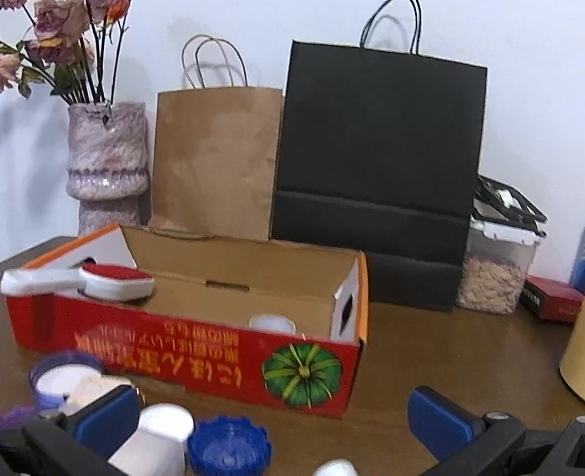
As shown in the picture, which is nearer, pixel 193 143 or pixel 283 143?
pixel 283 143

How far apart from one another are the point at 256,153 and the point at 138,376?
35.2cm

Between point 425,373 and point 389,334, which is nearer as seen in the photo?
point 425,373

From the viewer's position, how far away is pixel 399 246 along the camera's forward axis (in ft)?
1.700

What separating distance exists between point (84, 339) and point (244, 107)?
385 mm

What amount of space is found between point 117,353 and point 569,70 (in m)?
0.732

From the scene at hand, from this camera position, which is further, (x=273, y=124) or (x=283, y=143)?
(x=273, y=124)

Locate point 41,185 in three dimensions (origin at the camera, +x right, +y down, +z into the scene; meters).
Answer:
(-0.503, -0.121, 0.721)

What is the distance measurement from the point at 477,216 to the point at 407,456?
33.6 cm

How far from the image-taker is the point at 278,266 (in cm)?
51.3

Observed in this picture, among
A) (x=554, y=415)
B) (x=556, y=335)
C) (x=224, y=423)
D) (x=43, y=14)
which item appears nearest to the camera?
(x=224, y=423)

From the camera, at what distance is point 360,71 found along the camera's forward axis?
1.595ft

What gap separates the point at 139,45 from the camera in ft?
2.037

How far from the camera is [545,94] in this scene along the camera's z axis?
0.538 m

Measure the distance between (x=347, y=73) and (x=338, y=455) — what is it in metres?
0.428

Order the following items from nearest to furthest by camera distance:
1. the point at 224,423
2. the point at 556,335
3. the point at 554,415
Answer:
the point at 224,423 < the point at 554,415 < the point at 556,335

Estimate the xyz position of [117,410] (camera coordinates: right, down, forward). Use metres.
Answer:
(-0.051, 0.049, 0.105)

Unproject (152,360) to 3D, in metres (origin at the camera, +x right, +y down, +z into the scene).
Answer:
(-0.113, 0.096, 0.308)

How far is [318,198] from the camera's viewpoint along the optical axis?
52.6cm

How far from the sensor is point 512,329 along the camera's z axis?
48.2cm

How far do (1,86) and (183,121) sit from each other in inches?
11.52

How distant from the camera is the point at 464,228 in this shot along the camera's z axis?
496 mm

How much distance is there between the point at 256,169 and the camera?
0.571 meters
